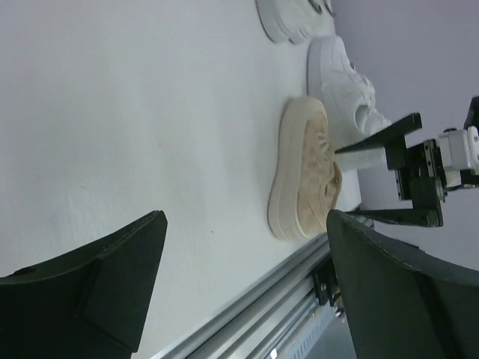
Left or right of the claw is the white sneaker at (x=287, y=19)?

Right.

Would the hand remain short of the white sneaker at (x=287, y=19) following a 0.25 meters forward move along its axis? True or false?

True.

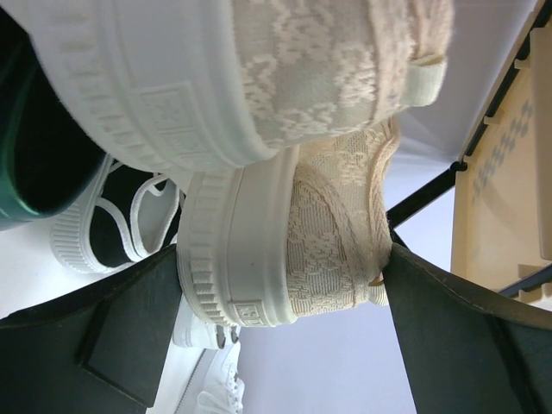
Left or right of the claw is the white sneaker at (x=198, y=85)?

Left.

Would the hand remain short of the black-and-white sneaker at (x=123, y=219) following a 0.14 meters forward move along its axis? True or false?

False.

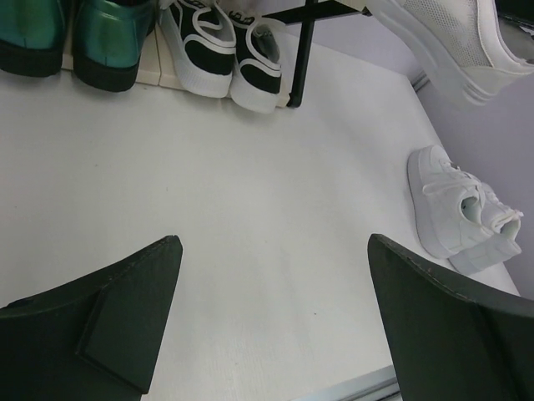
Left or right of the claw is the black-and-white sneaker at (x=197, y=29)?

Left.

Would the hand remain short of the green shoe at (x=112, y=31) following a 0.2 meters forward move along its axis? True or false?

True.

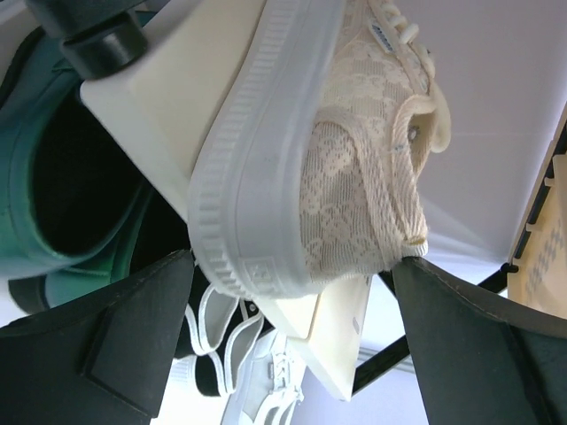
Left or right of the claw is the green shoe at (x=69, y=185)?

Left.

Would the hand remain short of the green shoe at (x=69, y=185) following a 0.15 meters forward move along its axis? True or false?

False.

